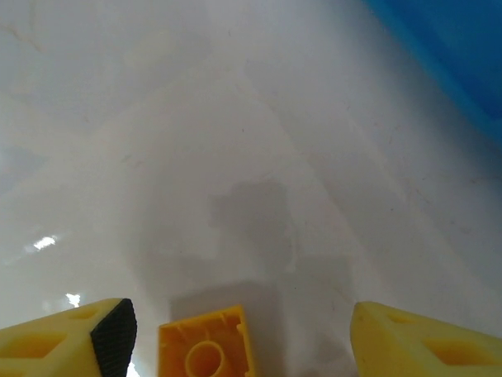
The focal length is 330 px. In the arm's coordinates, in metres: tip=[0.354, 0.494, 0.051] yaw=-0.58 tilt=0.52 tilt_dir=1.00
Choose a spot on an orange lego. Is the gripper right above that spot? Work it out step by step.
Orange lego: pixel (206, 355)
Going straight down, the gripper lands at: (241, 289)
Error right in the picture: about -0.013 m
Error up in the picture: about -0.019 m
Picture right, in the arm's axes = (cos(yaw), sin(yaw)) = (cos(-0.58), sin(-0.58)) = (0.836, -0.548)
Picture up, in the arm's axes = (-sin(yaw), cos(yaw)) = (0.548, 0.836)
Move = error right * picture right + error up * picture up = -0.013 * (0.836, -0.548) + (-0.019) * (0.548, 0.836) = (-0.021, -0.009) m
New position = tip + move = (0.354, 0.494) + (-0.021, -0.009) = (0.333, 0.485) m
Length of the move = sqrt((-0.021)^2 + (-0.009)^2) = 0.023 m
Lined up (within 0.02 m)? 0.023 >= 0.02, so no
